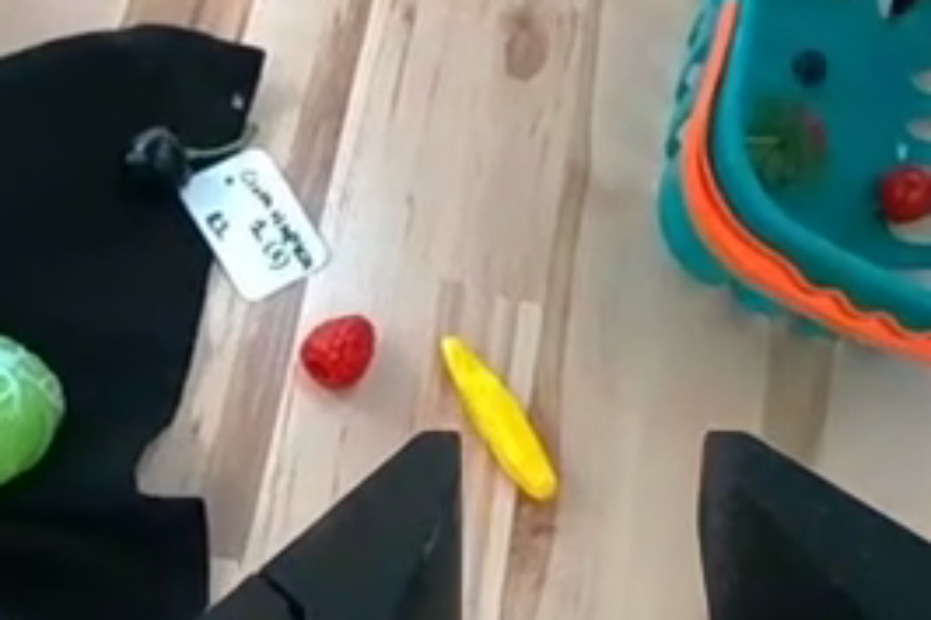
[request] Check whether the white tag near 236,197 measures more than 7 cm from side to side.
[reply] No.
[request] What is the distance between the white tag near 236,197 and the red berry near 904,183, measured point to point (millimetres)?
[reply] ~275 mm.
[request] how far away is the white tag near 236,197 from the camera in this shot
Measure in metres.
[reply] ~0.407 m.
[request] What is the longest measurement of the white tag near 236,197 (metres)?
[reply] ~0.049 m.
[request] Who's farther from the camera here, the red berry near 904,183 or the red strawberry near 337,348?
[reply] The red berry.
